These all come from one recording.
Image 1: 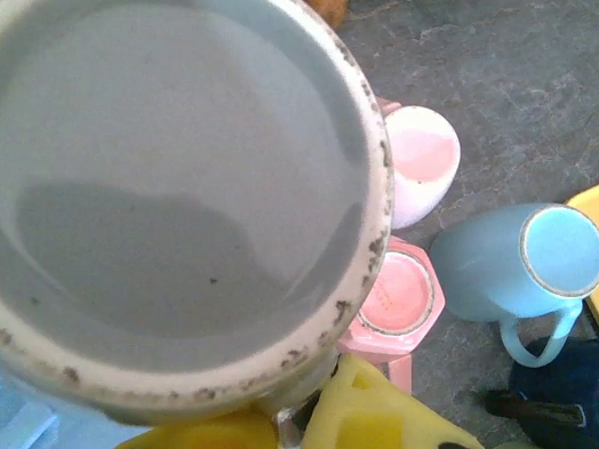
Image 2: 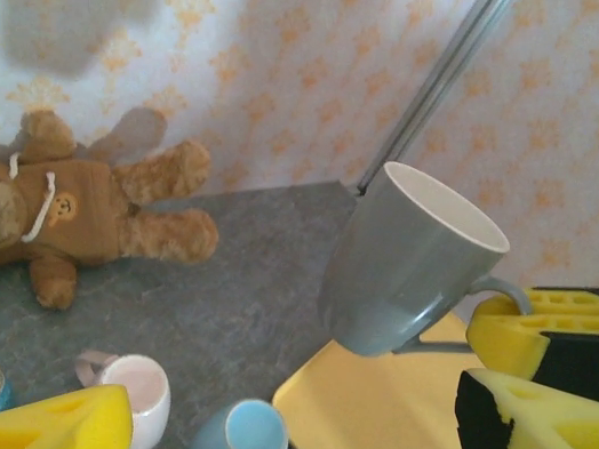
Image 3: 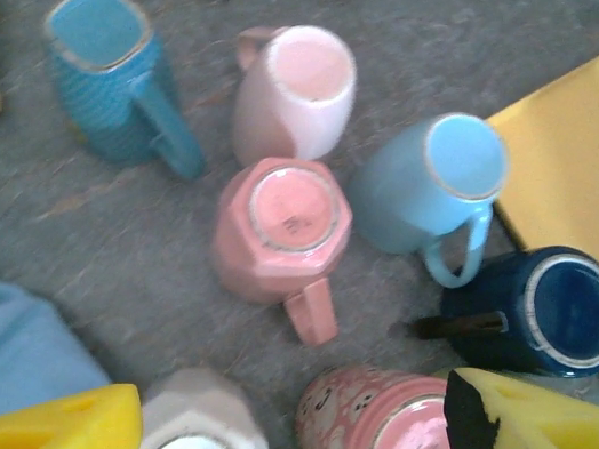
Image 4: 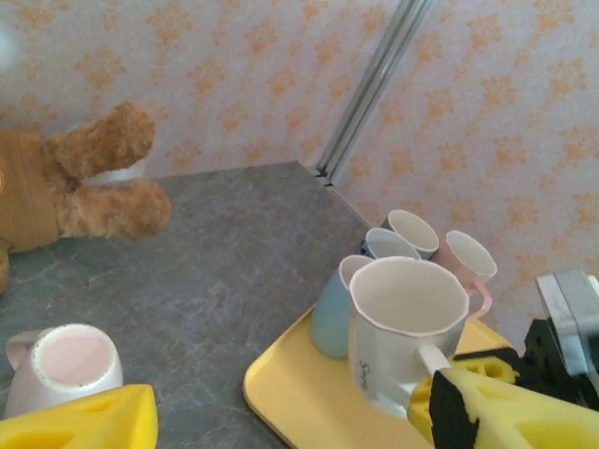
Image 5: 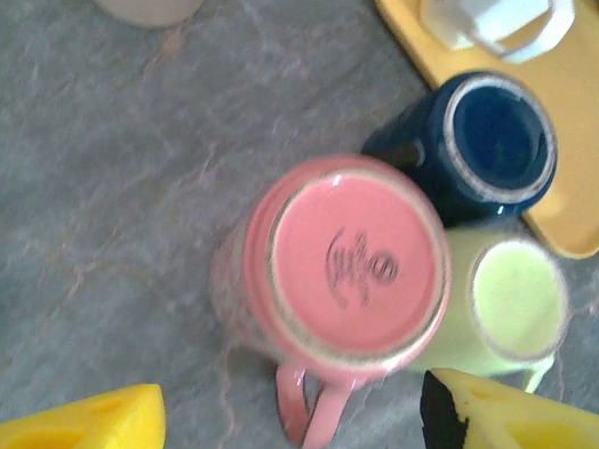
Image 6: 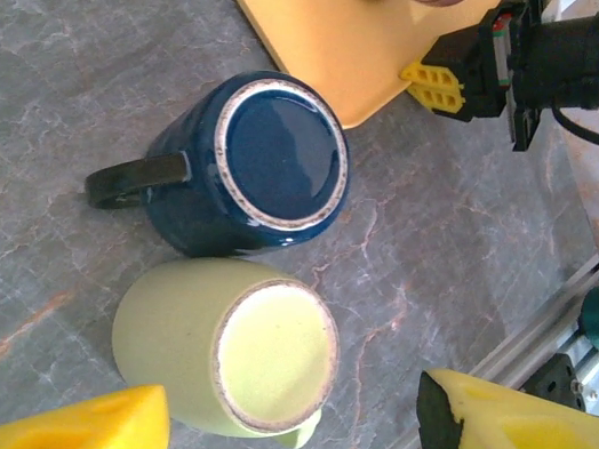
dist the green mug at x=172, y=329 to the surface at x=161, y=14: 8 in
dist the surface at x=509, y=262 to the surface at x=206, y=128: 14 in
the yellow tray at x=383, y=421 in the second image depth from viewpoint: 22 in
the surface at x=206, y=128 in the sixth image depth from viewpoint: 7 in
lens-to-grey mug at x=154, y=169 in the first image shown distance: 3 in
